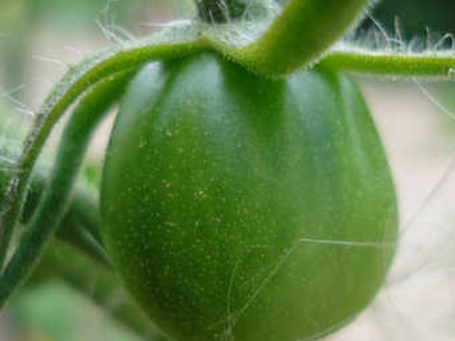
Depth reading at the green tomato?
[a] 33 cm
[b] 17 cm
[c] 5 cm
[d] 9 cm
d
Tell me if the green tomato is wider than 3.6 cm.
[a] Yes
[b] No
b
